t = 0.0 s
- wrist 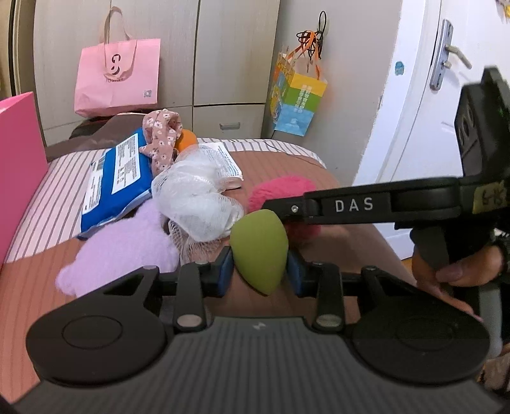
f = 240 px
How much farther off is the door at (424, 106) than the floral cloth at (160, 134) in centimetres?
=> 31.6
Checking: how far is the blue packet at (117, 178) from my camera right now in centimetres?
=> 18.6
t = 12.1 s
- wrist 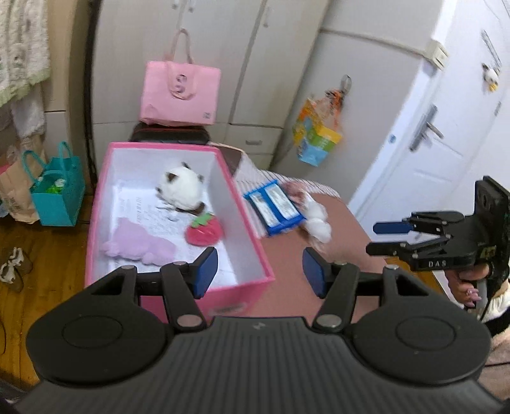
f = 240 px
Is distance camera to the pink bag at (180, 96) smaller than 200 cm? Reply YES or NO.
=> YES
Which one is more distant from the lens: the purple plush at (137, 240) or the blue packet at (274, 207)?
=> blue packet
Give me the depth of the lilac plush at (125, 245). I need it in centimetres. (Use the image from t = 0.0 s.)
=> 12.6
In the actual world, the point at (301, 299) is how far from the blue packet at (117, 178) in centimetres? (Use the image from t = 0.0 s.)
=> 18.1
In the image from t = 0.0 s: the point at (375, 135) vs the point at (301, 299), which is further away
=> point at (375, 135)
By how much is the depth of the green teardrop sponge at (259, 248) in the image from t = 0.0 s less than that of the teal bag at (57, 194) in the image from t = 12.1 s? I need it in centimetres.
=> 53.3
